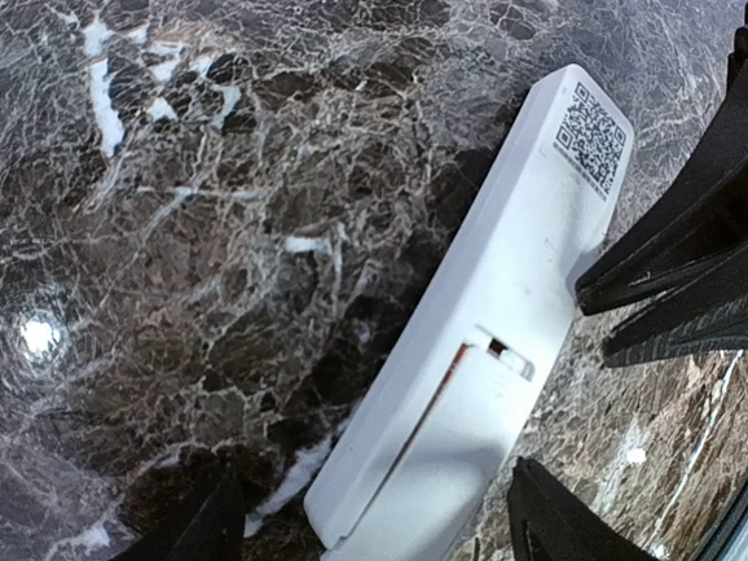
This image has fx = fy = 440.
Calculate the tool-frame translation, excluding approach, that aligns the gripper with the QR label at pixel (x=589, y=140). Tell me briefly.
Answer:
Approximately 6.2 cm to the right and 7.0 cm up.
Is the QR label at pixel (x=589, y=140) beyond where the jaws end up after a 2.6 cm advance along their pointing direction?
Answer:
Yes
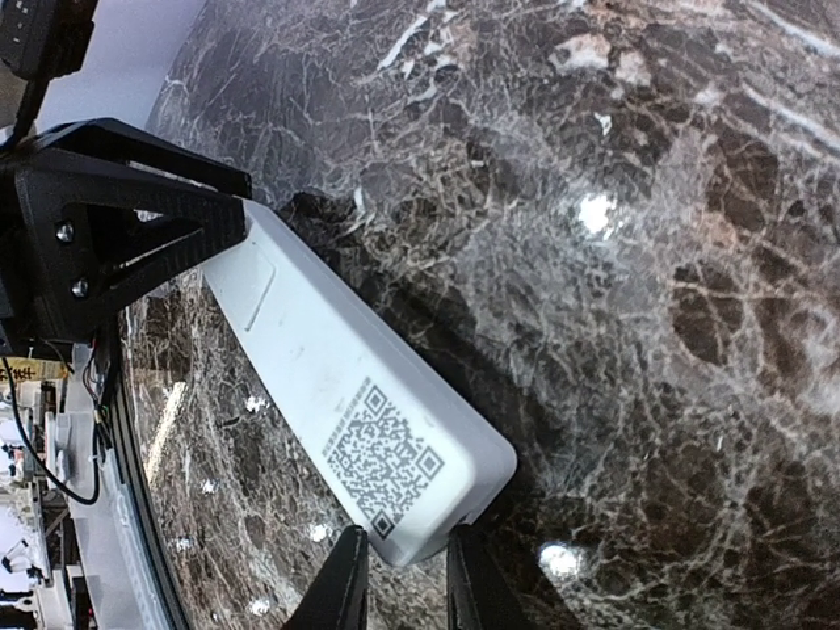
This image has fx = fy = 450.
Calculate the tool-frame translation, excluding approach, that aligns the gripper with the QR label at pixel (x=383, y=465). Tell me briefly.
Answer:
Approximately 0.6 cm to the left and 1.8 cm up.
